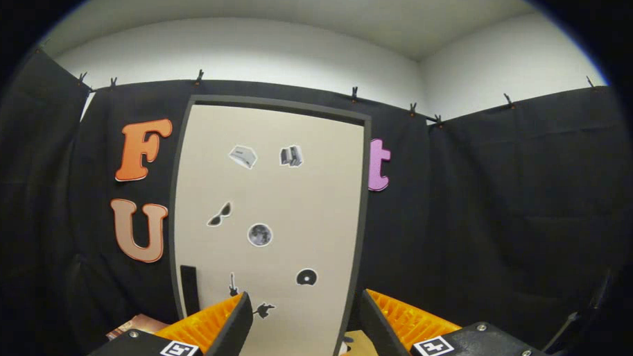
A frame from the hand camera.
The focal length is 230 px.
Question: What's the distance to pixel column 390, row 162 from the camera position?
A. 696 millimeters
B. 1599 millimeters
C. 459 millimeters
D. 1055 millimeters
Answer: D

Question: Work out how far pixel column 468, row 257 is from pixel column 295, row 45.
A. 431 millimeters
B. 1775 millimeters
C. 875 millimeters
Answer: B

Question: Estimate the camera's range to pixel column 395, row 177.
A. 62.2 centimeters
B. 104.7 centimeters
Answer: B

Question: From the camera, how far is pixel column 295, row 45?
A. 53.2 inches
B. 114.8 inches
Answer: A

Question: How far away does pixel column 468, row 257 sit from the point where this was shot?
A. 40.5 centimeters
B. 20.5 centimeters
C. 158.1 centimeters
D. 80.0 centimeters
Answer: D

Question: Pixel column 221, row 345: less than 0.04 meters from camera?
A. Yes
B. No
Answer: B

